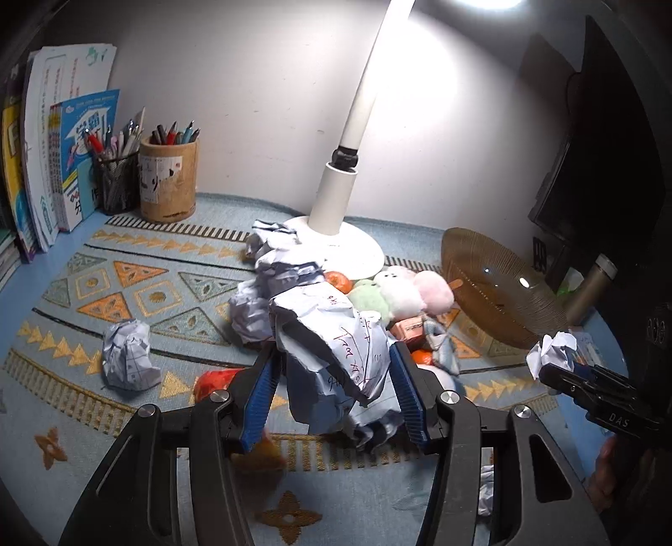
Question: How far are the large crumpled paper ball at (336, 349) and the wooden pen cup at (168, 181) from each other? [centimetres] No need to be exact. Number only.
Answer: 34

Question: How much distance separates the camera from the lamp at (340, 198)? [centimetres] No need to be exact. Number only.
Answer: 35

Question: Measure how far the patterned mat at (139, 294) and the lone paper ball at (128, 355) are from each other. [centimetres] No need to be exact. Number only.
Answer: 12

